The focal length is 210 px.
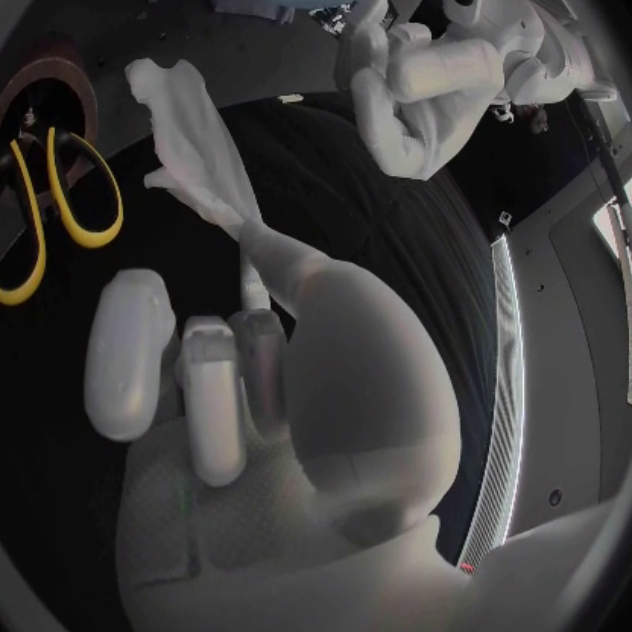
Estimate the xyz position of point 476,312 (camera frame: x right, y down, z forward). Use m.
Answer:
(1.087, -0.001, 1.164)

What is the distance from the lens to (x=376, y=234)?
31.35 inches

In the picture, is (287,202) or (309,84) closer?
(309,84)

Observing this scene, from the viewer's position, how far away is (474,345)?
1040 mm

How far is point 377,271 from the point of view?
750 mm

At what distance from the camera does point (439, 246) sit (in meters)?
1.084

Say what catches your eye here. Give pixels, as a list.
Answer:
- scissors (40, 260)
- brown cup (37, 85)
- mask (190, 146)

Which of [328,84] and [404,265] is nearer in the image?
[328,84]

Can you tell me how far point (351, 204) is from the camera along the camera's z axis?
30.36 inches

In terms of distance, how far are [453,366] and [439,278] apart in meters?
0.370

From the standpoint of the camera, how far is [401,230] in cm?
90.7

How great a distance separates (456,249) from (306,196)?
1166mm

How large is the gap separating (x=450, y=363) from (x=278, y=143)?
108.1 cm

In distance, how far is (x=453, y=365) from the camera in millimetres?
874

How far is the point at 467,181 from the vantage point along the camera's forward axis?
5.925 feet

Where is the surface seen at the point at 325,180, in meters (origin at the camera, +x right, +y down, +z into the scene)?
(0.047, -0.430, 0.740)

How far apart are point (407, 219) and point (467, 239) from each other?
94.3cm

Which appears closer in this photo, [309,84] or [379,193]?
[309,84]
